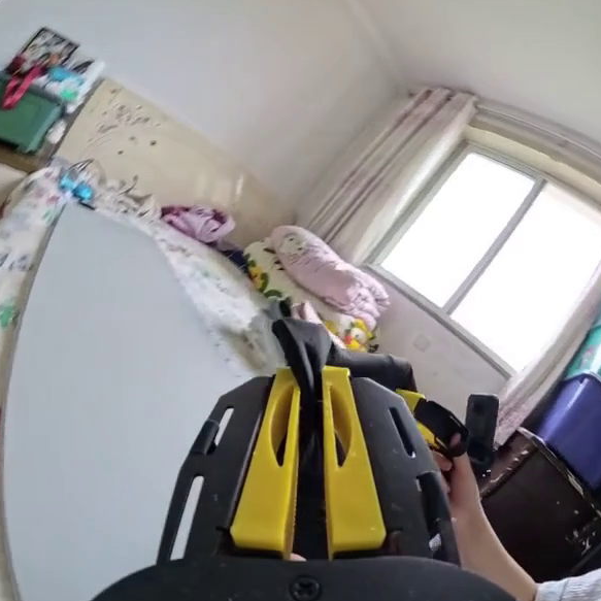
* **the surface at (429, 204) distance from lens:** 2.3 m
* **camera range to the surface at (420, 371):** 1.7 m
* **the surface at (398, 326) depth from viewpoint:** 1.9 m
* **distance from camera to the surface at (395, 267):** 2.3 m
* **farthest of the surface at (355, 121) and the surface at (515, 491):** the surface at (355, 121)
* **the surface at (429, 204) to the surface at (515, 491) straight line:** 2.2 m
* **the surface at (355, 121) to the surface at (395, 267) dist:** 1.5 m
